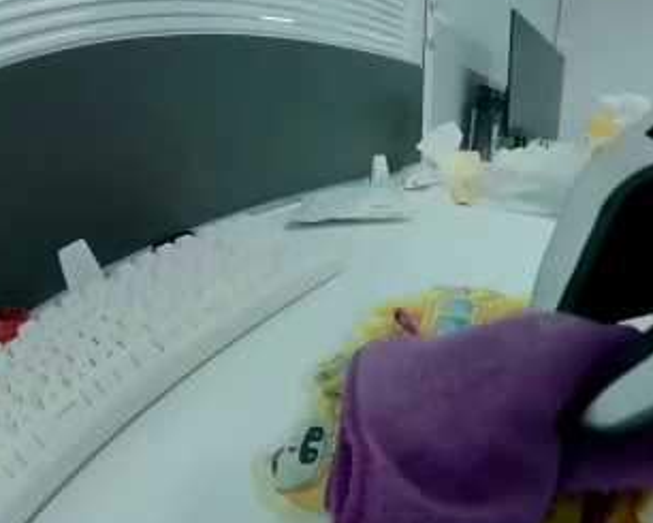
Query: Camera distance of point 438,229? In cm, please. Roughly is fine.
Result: The depth is 40 centimeters.
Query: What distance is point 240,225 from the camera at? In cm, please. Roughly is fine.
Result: I'd estimate 36 centimeters.
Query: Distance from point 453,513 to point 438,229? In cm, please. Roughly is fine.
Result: About 36 centimeters apart.
